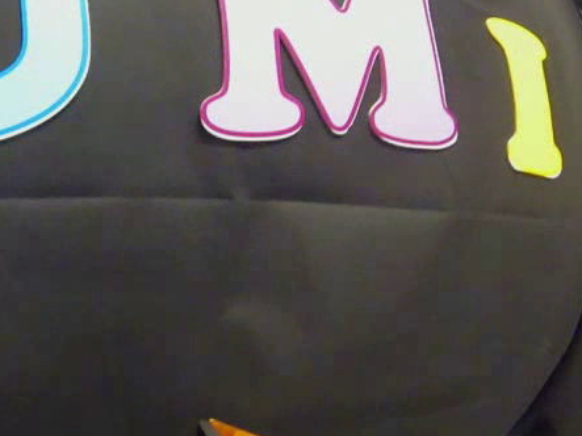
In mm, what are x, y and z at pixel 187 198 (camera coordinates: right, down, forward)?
(-107, -23, 438)

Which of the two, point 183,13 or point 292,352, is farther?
point 292,352

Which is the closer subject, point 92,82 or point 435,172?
point 92,82

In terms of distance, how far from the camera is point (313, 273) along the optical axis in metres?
0.514

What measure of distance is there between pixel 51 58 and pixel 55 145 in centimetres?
10.6

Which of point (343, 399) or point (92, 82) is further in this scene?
point (343, 399)

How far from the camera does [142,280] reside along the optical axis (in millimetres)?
436

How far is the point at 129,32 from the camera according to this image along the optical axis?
384 mm

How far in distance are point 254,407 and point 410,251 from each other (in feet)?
1.020

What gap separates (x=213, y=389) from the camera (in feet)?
1.634

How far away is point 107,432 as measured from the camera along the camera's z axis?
18.01 inches

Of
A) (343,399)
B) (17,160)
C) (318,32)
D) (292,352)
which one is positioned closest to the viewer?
(17,160)

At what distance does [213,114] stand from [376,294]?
1.066 ft

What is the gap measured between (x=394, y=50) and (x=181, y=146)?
1.031 feet

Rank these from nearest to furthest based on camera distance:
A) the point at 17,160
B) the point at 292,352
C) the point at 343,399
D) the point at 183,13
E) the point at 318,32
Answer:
the point at 17,160
the point at 183,13
the point at 318,32
the point at 292,352
the point at 343,399

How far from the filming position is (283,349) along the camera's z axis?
52.1cm

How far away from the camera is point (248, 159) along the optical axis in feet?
1.498

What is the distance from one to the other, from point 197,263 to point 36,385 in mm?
263

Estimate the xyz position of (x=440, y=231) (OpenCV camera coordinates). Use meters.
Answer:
(0.216, 0.016, 0.579)

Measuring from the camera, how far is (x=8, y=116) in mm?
349

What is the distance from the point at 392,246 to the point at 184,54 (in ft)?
1.162

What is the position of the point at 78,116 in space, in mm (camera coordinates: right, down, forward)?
(-201, -121, 379)

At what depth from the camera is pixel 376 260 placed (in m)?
0.545
